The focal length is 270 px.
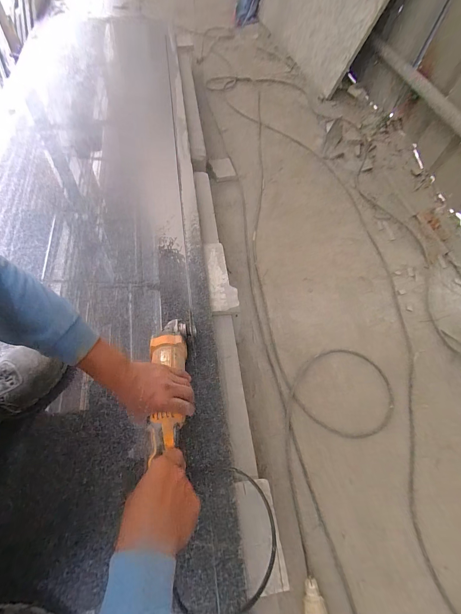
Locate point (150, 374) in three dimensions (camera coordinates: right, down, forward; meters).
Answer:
(-0.128, 0.110, 0.416)

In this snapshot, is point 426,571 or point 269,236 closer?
point 426,571

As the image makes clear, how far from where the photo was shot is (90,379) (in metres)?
0.565

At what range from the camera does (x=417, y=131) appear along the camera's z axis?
5.177ft

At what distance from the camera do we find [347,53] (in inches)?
67.27

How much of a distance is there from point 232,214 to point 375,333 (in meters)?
0.700

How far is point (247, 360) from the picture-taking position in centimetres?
82.5

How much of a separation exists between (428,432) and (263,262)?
71.9 cm

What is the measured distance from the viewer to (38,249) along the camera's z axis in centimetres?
74.2

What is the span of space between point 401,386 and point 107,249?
95.2 centimetres

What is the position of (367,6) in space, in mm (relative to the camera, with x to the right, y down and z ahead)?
(695, -1547, 1606)

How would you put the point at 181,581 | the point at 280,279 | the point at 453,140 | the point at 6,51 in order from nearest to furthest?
the point at 181,581
the point at 280,279
the point at 453,140
the point at 6,51

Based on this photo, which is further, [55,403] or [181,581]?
[55,403]

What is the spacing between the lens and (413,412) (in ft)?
2.688

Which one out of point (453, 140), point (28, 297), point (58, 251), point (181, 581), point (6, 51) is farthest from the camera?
point (6, 51)

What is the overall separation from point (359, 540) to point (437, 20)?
218.2cm

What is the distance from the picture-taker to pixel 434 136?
58.42 inches

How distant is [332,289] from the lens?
3.364ft

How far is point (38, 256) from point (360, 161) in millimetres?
1501

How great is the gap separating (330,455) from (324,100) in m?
1.948

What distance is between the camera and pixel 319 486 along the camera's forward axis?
0.686 metres

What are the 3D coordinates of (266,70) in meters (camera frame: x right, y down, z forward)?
(0.219, -1.558, 1.970)

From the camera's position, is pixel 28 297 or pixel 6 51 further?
pixel 6 51
